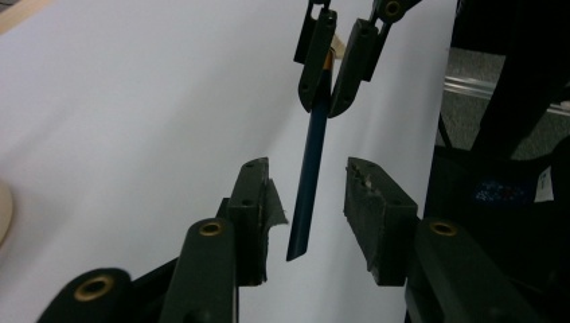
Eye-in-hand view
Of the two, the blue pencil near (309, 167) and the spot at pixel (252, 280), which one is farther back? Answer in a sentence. The farther one is the blue pencil near (309, 167).
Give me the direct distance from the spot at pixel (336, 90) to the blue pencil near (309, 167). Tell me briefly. ~0.037 meters
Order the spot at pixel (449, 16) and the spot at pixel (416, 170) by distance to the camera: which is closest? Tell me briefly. the spot at pixel (416, 170)
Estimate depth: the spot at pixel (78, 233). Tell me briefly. 0.207 meters from the camera.
